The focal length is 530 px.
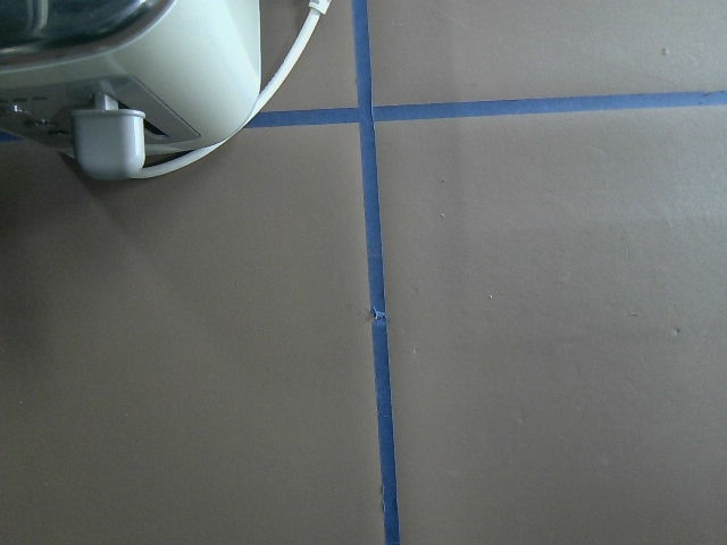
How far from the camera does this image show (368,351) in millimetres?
352

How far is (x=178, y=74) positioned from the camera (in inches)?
8.36

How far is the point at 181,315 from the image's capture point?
0.345m

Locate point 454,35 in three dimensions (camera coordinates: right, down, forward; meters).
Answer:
(0.060, -0.158, 0.348)

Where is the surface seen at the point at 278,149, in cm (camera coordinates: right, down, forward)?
(-5.5, -8.2, 34.5)

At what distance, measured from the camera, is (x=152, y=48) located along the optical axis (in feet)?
0.606

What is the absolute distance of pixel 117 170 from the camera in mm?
210

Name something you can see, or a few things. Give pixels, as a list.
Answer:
- white cord (275, 82)

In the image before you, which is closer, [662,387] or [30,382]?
[30,382]

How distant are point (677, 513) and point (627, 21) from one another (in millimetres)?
340

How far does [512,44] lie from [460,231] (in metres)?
0.128

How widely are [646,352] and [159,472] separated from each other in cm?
33.7

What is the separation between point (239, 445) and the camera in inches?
13.74

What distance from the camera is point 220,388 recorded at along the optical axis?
0.347 metres

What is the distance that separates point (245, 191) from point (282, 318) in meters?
0.086

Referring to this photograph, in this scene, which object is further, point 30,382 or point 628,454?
point 628,454

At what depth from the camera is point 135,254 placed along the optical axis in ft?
1.121
